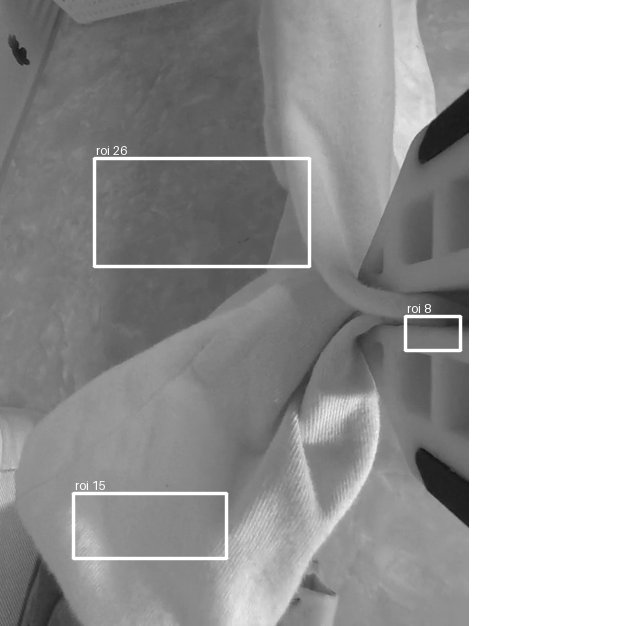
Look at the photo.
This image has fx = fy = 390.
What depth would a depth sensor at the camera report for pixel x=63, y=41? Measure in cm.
about 61.8cm
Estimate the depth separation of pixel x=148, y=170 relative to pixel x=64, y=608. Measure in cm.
about 22.3cm
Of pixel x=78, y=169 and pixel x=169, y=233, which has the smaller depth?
pixel x=169, y=233
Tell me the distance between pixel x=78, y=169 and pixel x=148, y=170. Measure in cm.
about 10.7cm
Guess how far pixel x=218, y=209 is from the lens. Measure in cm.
about 42.6cm
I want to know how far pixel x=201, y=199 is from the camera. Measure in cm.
about 43.7cm
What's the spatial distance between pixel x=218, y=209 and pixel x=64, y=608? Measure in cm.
about 36.7cm
